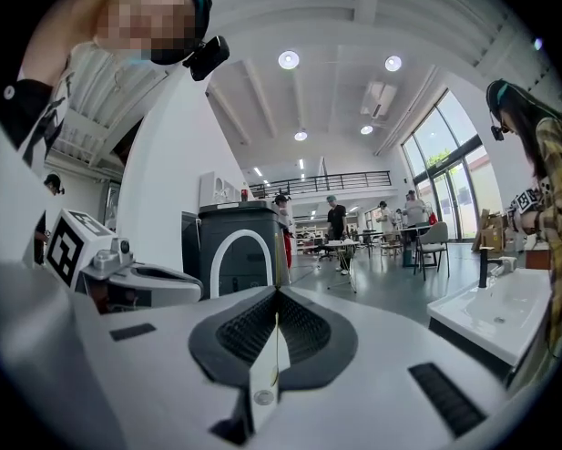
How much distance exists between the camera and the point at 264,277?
0.750 metres

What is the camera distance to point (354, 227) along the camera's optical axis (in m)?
5.746

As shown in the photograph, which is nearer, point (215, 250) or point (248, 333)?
point (248, 333)

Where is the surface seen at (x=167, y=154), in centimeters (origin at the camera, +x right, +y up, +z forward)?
(-132.5, 81.3, 120.4)

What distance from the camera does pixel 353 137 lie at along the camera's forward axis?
194.57 inches

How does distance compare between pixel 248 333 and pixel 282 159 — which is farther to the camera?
pixel 282 159

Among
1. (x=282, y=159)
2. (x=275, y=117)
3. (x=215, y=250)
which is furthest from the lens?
(x=282, y=159)

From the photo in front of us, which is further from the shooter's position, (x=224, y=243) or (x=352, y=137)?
(x=352, y=137)

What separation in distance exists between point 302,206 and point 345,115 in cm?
407.2

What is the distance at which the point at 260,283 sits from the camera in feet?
2.444

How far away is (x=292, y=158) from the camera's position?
216.74 inches

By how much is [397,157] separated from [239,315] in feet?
22.300

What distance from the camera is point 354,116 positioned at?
3.948 metres

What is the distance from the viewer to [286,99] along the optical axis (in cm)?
377.9

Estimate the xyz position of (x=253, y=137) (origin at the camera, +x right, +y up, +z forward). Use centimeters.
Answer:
(-124.4, 400.7, 552.9)

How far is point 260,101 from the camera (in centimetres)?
365.5

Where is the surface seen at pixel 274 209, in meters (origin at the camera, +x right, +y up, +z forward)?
(-0.039, 0.093, 0.837)

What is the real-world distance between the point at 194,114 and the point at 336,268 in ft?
13.540

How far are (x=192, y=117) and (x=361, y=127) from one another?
19.430 feet

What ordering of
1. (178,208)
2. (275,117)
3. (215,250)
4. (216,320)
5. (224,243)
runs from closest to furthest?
(216,320), (224,243), (178,208), (215,250), (275,117)

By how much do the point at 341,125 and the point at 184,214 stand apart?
6.196 meters

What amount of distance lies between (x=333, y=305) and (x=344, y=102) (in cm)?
584.8

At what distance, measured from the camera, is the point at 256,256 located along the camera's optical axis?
762mm
